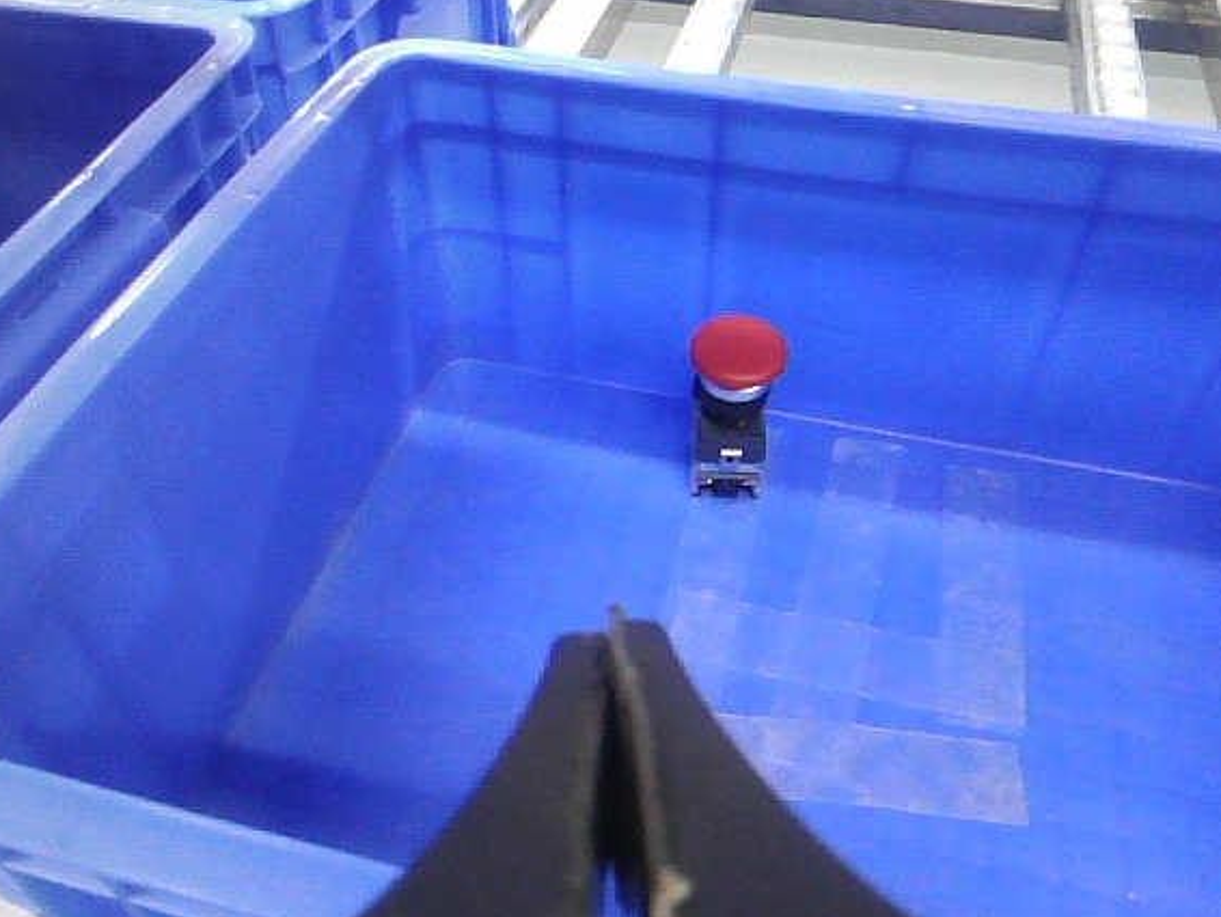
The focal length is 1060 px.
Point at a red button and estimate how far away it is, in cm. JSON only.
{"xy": [738, 350], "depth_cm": 41.8}
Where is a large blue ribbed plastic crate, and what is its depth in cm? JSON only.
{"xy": [76, 117], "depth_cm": 49.4}
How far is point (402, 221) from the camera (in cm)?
45.5
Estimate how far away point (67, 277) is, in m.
0.340
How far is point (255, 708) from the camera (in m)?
0.395
